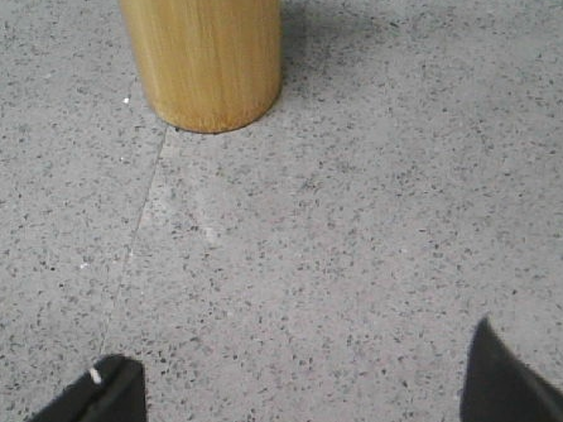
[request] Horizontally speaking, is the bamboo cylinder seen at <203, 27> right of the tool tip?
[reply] No.
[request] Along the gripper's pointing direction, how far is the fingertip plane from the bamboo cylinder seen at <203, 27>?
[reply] Roughly 20.0 centimeters.
